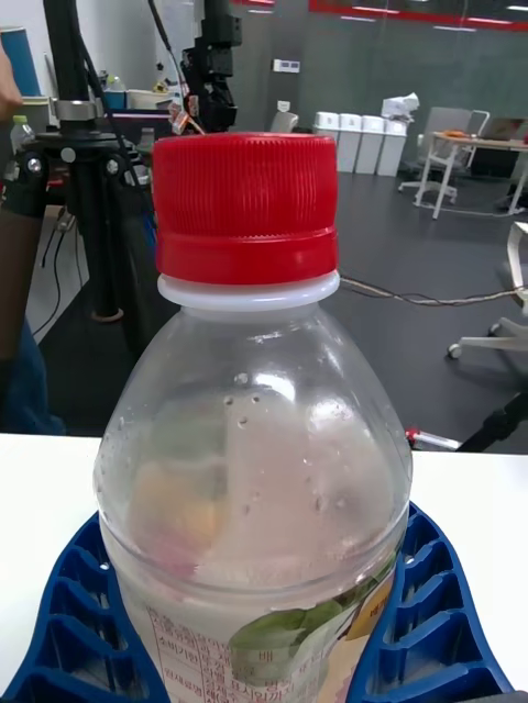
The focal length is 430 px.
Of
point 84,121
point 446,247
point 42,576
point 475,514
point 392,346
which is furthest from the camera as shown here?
point 446,247

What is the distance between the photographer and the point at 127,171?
466 mm

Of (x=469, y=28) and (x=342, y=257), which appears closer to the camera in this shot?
(x=342, y=257)

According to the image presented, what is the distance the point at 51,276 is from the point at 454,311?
2.20 m

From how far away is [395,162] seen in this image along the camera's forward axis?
228.36 inches

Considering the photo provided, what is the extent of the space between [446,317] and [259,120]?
4.50 meters

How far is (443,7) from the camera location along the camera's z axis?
5.35 meters

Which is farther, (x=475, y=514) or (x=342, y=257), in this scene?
(x=342, y=257)

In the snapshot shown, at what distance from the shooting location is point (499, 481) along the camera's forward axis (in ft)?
0.97

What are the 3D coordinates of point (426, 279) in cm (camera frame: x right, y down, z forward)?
(113.8, -51.2, 297.1)

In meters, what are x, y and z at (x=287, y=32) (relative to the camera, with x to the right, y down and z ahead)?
(0.326, -4.010, 5.321)

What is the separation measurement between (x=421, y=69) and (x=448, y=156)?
222.1 cm

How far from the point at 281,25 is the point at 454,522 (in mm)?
6534

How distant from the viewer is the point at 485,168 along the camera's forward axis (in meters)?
5.96

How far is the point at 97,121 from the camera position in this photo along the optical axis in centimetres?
48.2

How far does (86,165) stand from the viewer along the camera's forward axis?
0.47m

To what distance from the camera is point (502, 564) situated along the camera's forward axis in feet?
0.80

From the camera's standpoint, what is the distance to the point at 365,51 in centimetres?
554.2

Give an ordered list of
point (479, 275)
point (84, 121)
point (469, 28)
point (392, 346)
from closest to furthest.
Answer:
point (84, 121)
point (392, 346)
point (479, 275)
point (469, 28)

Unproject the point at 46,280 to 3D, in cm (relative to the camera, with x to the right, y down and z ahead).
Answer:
(-102.3, -34.8, 204.4)

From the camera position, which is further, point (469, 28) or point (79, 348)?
point (469, 28)

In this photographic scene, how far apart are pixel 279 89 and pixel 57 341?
509.3cm

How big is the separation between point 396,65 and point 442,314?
4802 millimetres
